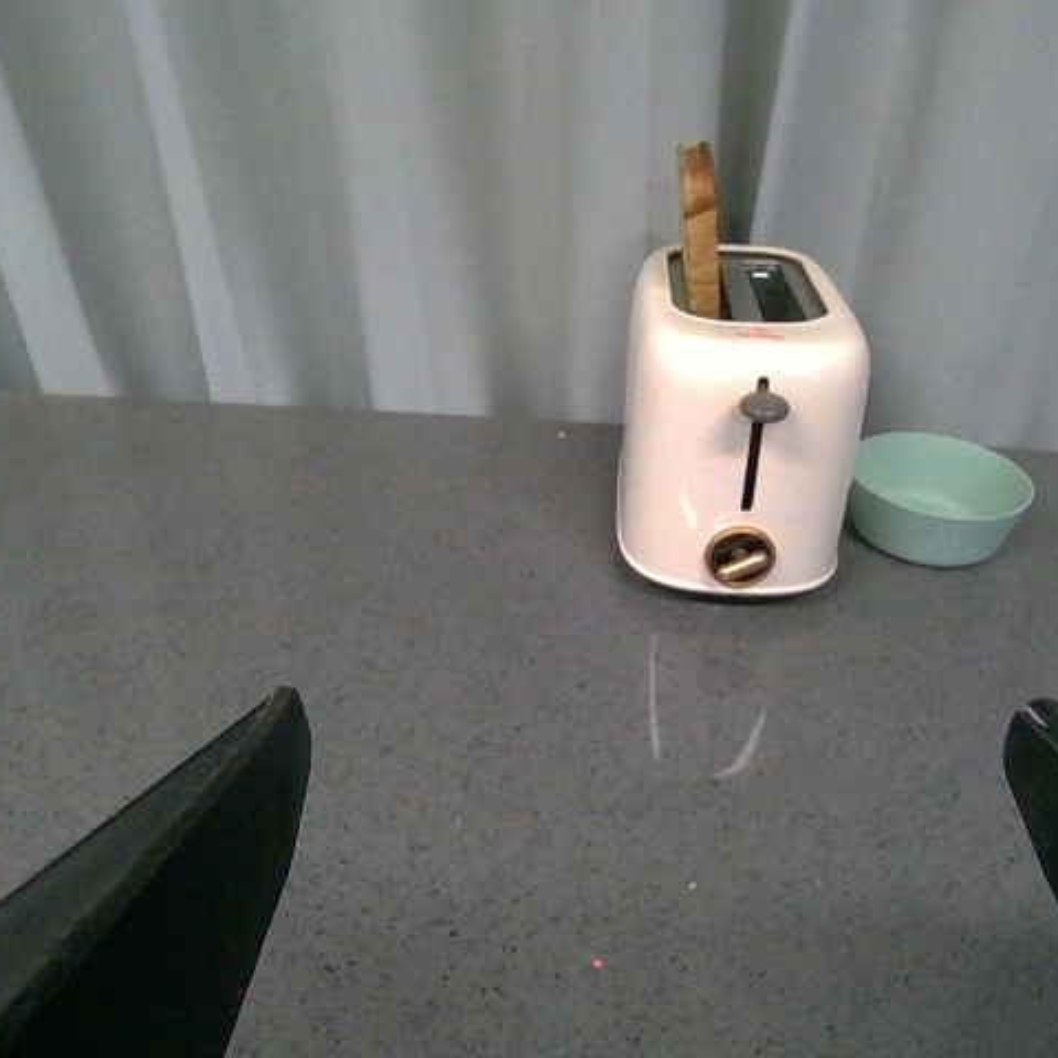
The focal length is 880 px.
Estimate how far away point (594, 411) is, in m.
0.742
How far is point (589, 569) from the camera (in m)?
0.562
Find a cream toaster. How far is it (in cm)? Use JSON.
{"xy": [746, 402], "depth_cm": 43.2}
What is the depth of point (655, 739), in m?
0.435
